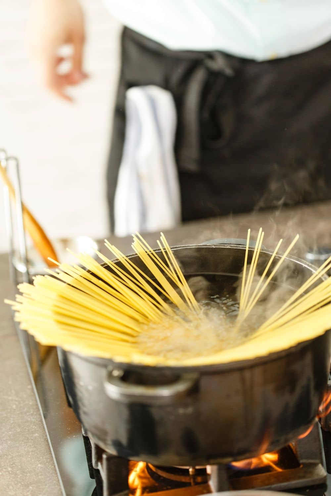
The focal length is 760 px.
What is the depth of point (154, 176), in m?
1.441
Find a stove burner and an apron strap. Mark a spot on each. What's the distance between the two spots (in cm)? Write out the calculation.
Stove burner: at (179, 474), depth ≈ 63.8 cm
Apron strap: at (195, 108), depth ≈ 136.7 cm
Difference in the image plane ≈ 44.3 cm
Depth difference = 136.7 - 63.8 = 72.9 cm
Total distance = √(difference in the image plane² + depth difference²) = √(44.3² + 72.9²) = 85.3 cm
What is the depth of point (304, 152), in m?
1.560
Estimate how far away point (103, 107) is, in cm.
162.1
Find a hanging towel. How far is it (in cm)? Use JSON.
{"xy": [148, 164], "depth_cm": 142.4}
